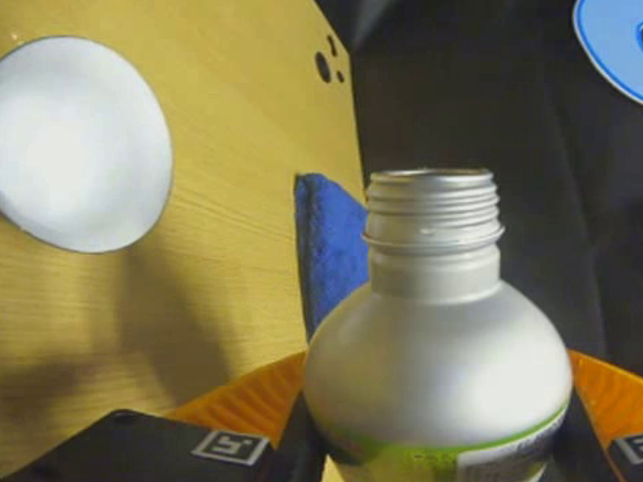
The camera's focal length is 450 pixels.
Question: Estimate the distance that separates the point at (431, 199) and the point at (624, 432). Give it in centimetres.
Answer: The distance separating the point at (431, 199) and the point at (624, 432) is roughly 7.1 cm.

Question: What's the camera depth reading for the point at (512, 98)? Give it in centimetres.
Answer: The camera's distance to the point at (512, 98) comes out to 45.0 cm.

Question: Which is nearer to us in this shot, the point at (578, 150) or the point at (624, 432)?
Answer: For the point at (578, 150) versus the point at (624, 432), closer to the camera is the point at (624, 432).

